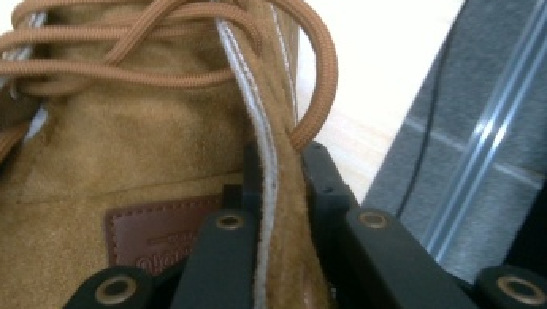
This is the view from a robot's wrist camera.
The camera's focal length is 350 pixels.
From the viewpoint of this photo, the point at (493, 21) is 92.4 cm away.
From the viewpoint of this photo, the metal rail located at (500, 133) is 100.2 cm away.
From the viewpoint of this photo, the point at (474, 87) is 96.1 cm away.
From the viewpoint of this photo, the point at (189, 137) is 15.9 cm away.
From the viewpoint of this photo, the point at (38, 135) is 14.3 cm away.
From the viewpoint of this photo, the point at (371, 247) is 6.9 cm away.
